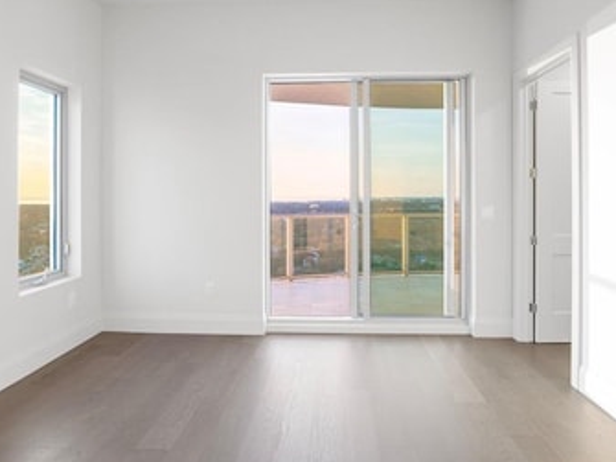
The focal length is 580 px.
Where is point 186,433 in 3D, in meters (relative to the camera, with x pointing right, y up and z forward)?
(-0.63, -1.04, 3.04)

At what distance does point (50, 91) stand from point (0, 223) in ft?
4.73

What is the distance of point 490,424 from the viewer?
3190 millimetres

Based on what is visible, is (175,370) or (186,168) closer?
(175,370)

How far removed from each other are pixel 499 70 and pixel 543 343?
2369 millimetres

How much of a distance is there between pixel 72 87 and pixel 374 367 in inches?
130

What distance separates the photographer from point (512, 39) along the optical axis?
493 centimetres

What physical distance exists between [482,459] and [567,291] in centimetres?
259

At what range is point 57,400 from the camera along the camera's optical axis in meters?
3.54

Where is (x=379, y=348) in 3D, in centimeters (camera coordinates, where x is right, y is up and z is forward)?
(58, -95, 475)

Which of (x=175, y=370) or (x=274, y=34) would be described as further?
(x=274, y=34)

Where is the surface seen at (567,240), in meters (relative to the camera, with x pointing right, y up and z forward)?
(2.17, -0.07, 4.83)

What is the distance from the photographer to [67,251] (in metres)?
4.83

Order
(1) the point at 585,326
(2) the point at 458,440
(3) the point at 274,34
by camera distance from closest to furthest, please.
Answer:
1. (2) the point at 458,440
2. (1) the point at 585,326
3. (3) the point at 274,34

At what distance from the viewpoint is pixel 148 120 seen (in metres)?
5.19

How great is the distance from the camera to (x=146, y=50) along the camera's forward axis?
5164mm

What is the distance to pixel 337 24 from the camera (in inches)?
198

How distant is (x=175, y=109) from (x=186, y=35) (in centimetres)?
68

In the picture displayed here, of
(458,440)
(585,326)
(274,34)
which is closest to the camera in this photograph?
(458,440)

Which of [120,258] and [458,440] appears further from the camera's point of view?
[120,258]

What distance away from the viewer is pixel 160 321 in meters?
5.27

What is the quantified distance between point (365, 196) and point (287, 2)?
1875mm

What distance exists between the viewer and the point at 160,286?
527cm
